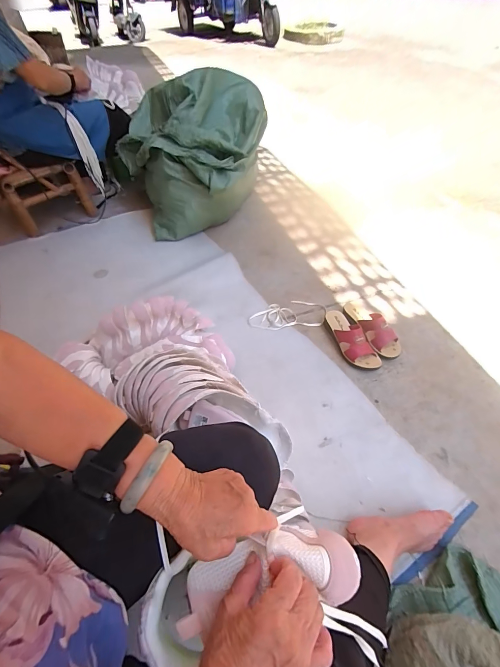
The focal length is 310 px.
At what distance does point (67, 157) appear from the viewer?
1.126m

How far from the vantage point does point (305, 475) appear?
0.716 meters

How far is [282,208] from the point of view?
4.743ft

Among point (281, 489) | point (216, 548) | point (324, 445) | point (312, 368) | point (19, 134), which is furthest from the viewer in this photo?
point (19, 134)

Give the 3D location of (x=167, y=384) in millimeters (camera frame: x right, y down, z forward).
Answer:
(-144, 89, 549)

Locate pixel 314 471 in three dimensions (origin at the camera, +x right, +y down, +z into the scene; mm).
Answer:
(149, 316, 722)

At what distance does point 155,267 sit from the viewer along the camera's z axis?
46.06 inches

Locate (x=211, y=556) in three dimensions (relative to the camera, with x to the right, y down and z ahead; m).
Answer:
(-0.034, 0.196, 0.276)

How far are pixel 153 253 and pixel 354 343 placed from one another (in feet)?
2.695

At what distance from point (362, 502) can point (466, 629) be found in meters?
0.237

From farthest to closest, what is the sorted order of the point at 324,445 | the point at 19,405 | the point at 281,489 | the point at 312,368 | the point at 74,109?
the point at 74,109, the point at 312,368, the point at 324,445, the point at 281,489, the point at 19,405

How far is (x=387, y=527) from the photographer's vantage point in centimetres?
59.2

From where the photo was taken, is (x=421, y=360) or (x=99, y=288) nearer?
(x=421, y=360)

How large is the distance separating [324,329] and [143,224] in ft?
2.870

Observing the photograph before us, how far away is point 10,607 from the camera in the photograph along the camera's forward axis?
0.756 feet

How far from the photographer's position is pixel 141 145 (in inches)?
47.45

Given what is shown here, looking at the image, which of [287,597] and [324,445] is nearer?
[287,597]

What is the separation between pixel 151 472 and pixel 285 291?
0.879m

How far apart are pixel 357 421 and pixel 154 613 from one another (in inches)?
24.08

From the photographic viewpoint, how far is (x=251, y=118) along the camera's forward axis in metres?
1.196

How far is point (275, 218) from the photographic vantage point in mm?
1363

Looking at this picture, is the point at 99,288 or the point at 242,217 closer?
the point at 99,288

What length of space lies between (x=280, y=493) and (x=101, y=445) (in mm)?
402
